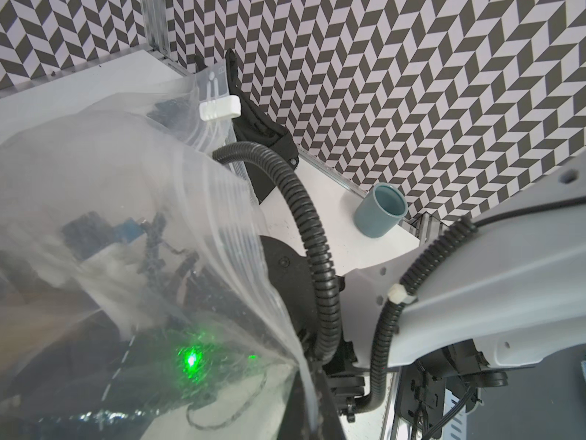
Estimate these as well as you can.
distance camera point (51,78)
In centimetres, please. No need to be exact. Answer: Close to 41 centimetres.
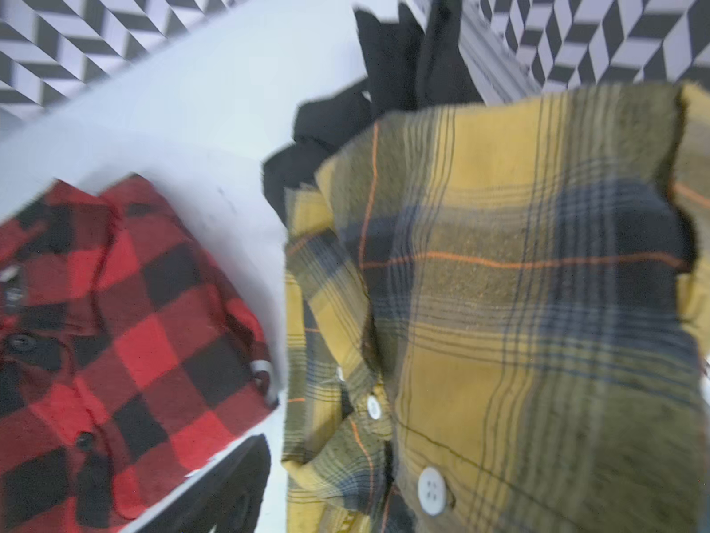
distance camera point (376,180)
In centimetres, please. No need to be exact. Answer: Close to 15 centimetres.
